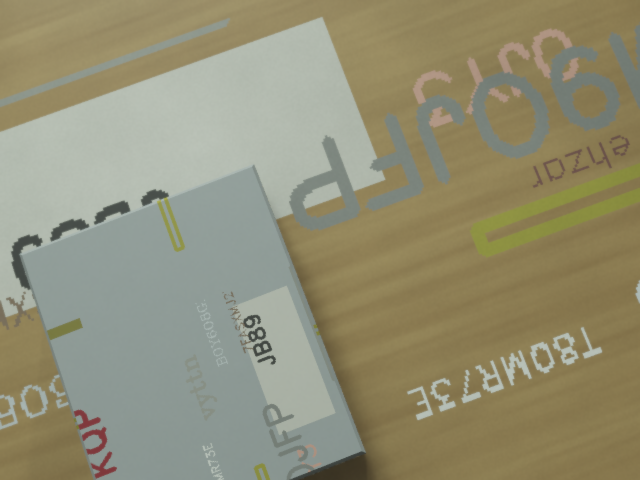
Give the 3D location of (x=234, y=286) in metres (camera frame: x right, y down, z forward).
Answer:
(-0.023, 0.012, 0.281)

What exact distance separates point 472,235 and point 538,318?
0.100ft

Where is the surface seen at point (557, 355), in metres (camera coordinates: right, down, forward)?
(0.067, 0.033, 0.302)

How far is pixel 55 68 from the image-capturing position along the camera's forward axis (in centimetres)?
32.6

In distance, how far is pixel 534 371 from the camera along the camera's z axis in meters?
0.301

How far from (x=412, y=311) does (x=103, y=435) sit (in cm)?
9.3

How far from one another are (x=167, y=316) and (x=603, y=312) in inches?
4.85

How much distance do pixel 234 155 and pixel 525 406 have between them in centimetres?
11.2

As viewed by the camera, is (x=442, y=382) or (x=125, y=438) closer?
(x=125, y=438)

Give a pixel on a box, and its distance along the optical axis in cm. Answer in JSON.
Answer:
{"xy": [191, 342], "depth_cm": 27.8}

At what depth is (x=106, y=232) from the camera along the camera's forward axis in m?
0.285

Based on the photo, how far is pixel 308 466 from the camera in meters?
0.270

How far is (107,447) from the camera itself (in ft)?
0.898

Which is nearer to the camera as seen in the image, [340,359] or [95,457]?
[95,457]

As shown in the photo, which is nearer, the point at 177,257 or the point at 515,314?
the point at 177,257

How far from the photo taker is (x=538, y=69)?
319 millimetres

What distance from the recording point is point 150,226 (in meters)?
0.285

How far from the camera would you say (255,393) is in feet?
0.902
